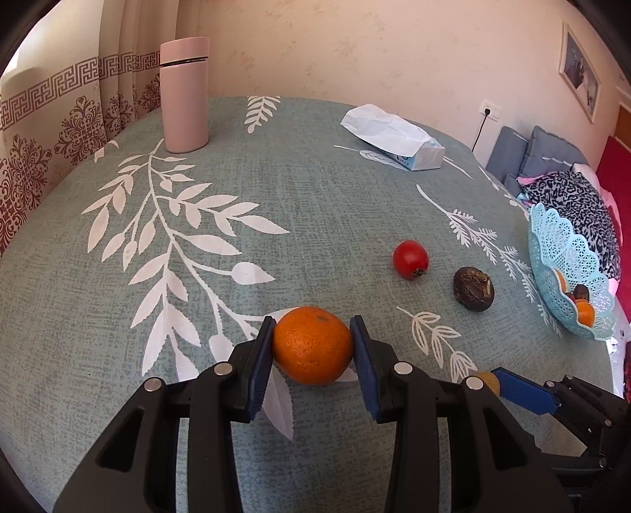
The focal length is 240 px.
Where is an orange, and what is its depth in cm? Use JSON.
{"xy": [312, 346], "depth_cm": 9.6}
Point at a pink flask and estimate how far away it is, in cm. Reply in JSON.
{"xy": [191, 127], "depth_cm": 25.4}
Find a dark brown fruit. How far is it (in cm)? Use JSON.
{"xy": [474, 291], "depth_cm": 15.8}
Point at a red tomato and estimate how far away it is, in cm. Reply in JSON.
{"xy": [410, 259], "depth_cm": 16.7}
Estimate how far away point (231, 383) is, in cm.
7.3
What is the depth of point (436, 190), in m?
0.289
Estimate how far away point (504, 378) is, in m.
0.107
